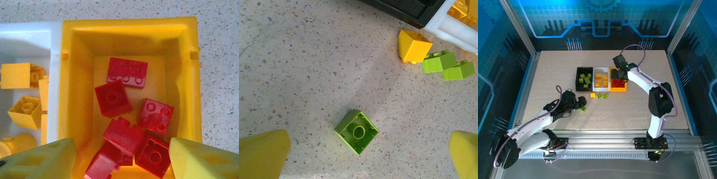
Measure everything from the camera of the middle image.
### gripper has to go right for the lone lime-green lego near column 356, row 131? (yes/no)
No

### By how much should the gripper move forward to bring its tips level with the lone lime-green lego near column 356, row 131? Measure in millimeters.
57 mm

